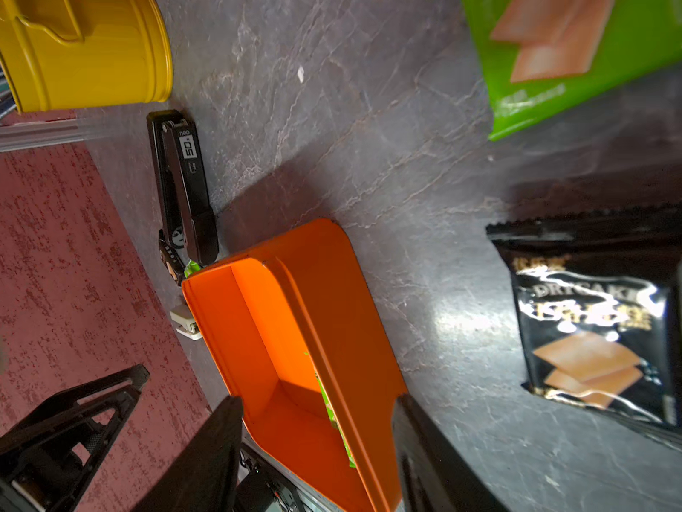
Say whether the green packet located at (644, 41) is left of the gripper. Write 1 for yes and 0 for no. 0
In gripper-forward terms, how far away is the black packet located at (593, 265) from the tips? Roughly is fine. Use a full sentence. Depth-wise, along the approach, the black packet located at (593, 265) lies in front of the fingers by 0.02 m.
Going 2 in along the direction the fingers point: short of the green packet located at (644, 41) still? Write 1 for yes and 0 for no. 0
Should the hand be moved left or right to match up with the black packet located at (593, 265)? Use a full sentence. Horizontally, the black packet located at (593, 265) is offset from the gripper to the right.
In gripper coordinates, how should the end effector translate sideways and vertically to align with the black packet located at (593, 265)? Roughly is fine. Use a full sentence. In the gripper's own frame, pointing the fingers straight at the black packet located at (593, 265) calls for a shift of 0.09 m to the right and 0.04 m up.
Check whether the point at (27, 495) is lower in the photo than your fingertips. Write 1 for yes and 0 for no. 1.
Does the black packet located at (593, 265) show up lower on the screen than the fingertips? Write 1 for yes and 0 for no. 0.
